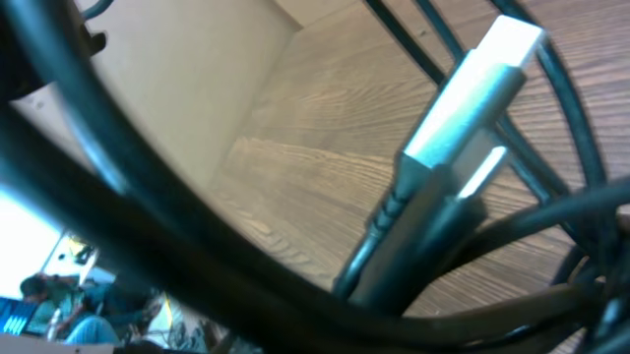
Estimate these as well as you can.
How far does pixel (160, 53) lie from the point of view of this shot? roughly 83.2 centimetres
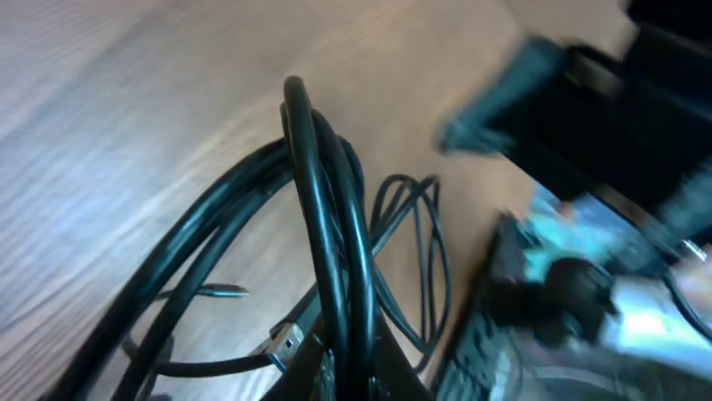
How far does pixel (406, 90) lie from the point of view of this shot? roughly 51.3 centimetres
